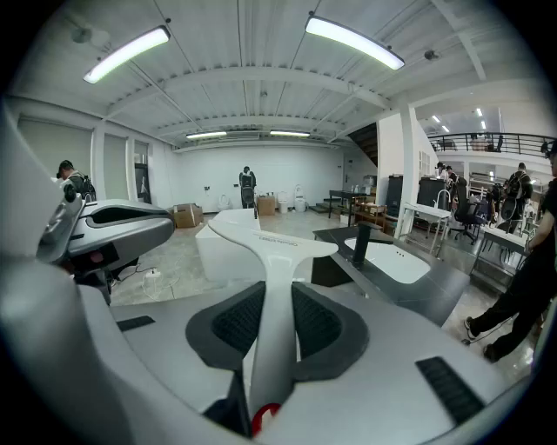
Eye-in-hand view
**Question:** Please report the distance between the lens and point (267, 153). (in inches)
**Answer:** Depth: 179.9 in.

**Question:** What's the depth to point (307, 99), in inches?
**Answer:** Close to 86.5 in.

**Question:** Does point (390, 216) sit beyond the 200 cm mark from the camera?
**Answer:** yes

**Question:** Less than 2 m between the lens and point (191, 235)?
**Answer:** no

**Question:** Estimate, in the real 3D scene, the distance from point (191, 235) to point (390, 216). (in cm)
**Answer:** Approximately 459.9 cm.

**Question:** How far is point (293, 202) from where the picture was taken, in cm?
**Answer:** Roughly 524.4 cm from the viewpoint.

